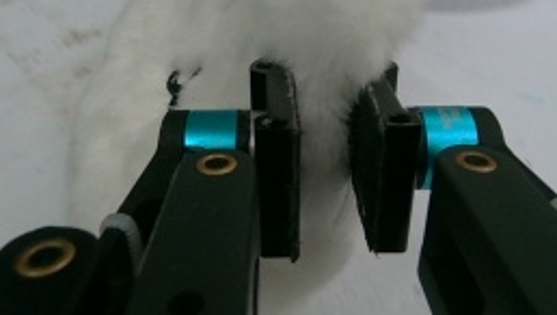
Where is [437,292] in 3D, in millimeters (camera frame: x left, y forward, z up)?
(-27, 82, -23)

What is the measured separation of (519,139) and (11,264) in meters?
0.196

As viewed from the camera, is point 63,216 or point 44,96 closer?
point 63,216

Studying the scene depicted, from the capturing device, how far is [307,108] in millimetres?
105

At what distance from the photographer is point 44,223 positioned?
18.8 cm

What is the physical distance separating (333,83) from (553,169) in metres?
0.132

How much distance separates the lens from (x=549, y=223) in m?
0.063

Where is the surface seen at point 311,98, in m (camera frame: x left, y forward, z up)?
(-0.008, 0.105, 0.013)

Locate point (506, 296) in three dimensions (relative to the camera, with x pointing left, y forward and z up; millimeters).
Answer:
(-27, 56, -16)

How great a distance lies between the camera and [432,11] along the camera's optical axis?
25.2 centimetres

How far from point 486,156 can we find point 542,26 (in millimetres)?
205

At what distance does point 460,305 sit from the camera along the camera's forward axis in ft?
0.241

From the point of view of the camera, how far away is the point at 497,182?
0.071 metres

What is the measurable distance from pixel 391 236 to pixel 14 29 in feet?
0.855

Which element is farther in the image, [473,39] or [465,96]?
[473,39]

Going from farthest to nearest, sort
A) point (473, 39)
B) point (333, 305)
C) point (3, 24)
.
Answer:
point (3, 24)
point (473, 39)
point (333, 305)

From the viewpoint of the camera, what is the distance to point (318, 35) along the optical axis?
102 mm

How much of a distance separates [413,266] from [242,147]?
0.346 ft

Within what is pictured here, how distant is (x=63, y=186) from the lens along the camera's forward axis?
19.8 cm

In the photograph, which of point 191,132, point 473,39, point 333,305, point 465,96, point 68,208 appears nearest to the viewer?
point 191,132

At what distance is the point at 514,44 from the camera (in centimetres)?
23.4

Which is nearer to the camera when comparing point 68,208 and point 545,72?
point 68,208

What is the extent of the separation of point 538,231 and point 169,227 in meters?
0.048
